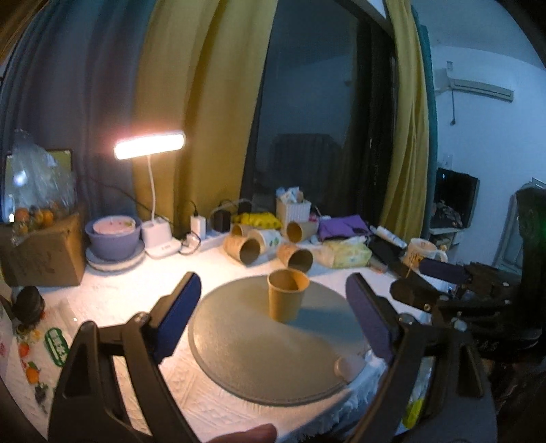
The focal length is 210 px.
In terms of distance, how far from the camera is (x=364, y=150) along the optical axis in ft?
3.869

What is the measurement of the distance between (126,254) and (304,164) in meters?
0.829

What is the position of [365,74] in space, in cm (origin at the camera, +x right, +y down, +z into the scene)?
(62.7, -97.9, 103.9)

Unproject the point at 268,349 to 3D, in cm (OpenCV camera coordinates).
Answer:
(-0.4, 19.6, 27.6)

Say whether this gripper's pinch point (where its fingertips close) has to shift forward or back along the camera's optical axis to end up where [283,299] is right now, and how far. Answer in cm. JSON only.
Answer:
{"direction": "forward", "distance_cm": 18.4}

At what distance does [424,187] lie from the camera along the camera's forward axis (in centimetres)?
103.9

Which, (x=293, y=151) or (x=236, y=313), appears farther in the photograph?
(x=293, y=151)

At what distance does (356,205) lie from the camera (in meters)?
1.279

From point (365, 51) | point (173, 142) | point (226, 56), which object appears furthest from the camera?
point (365, 51)

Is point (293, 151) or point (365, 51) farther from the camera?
point (365, 51)

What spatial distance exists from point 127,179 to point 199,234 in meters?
0.261

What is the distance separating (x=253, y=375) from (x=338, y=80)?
133.2 centimetres

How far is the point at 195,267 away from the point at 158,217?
0.191 metres

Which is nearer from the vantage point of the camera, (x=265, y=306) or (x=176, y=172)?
(x=265, y=306)

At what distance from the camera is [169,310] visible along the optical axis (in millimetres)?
84

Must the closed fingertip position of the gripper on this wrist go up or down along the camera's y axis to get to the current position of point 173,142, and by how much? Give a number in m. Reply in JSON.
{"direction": "up", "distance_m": 0.200}

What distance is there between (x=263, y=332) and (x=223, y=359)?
0.282 feet

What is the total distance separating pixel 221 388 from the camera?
20.2 cm

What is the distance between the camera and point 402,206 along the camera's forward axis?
109.4cm

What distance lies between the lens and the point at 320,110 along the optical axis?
3.101 feet

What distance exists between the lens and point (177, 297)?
0.304 ft

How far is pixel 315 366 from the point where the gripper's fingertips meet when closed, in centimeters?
22.2

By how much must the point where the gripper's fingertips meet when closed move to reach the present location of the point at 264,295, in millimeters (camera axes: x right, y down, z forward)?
(-13, 119, 279)

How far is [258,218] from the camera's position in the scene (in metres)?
0.697

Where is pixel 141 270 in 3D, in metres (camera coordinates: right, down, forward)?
(-0.310, 0.118, 0.423)

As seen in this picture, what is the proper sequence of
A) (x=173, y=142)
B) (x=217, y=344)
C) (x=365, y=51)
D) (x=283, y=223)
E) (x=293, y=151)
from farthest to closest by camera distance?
(x=365, y=51)
(x=293, y=151)
(x=283, y=223)
(x=173, y=142)
(x=217, y=344)

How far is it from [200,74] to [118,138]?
0.932 feet
